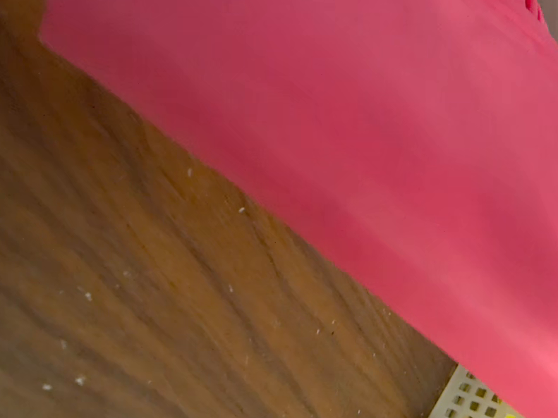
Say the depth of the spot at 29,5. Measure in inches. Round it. Around 5 in.
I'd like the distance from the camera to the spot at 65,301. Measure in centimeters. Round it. Around 16 cm.
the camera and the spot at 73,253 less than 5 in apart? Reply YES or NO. NO.
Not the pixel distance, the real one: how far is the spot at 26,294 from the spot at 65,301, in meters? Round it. Around 0.01 m.
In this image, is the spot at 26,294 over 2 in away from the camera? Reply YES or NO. YES.
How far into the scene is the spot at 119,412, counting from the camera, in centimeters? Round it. Around 18 cm.
